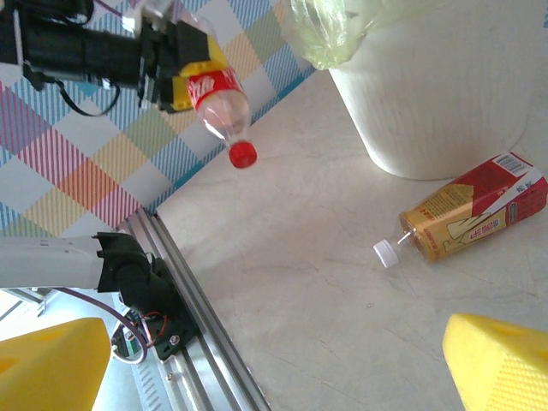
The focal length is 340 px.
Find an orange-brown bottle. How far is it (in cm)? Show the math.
Location: (467, 218)
Edges: (445, 185), (474, 242)
Size in pixels = sqrt((474 - 445)^2 + (242 - 185)^2) = 64 px
True size ≈ 6.9 cm
Depth = focal length * true size / size in pixels = 340 * 6.9 / 64 = 36.7 cm
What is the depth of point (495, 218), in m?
0.35
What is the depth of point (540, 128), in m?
0.44
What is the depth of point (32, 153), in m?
0.64
